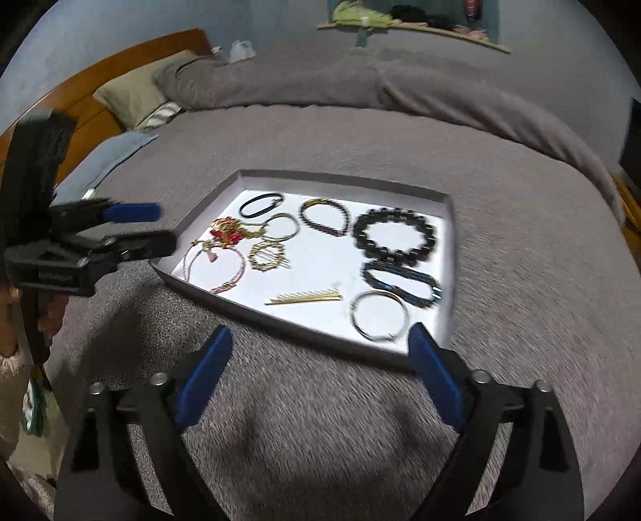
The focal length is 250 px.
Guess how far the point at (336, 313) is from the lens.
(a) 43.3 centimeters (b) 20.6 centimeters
b
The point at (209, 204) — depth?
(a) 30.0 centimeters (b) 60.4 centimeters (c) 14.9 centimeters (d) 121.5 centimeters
a
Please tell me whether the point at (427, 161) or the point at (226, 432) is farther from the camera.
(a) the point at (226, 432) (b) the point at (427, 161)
b
